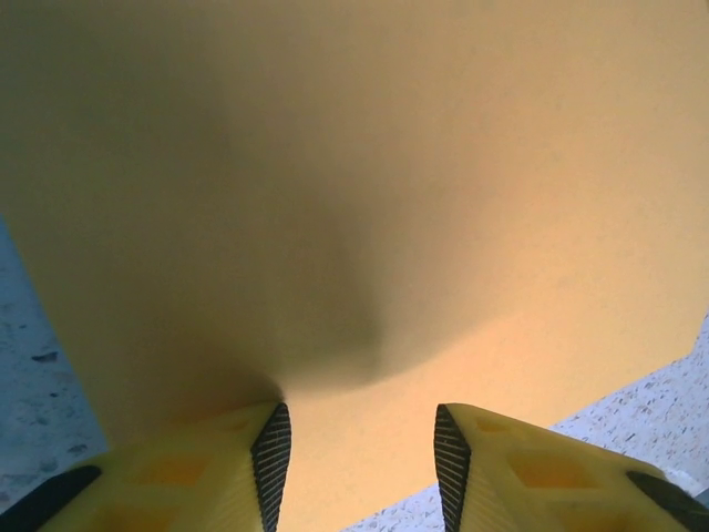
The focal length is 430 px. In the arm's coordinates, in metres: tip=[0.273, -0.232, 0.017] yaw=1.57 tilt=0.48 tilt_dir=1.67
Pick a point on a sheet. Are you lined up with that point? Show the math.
Sheet: at (388, 222)
Spot straight below the gripper: (345, 402)
Gap right in the image: about 0.010 m
Gap up in the image: about 0.042 m
Image right, in the arm's axes = (cos(yaw), sin(yaw)) = (cos(1.57), sin(1.57)) = (0.001, 1.000)
Image up, in the arm's axes = (-sin(yaw), cos(yaw)) = (-1.000, 0.001)
Move = gap right * image right + gap up * image up = 0.010 * (0.001, 1.000) + 0.042 * (-1.000, 0.001) = (-0.042, 0.010) m
New position = tip + move = (0.273, -0.232) + (-0.042, 0.010) = (0.231, -0.222) m
Distance to move = sqrt((-0.042)^2 + 0.010^2) = 0.043 m
Lined up (within 0.02 m)? 0.043 >= 0.02, so no
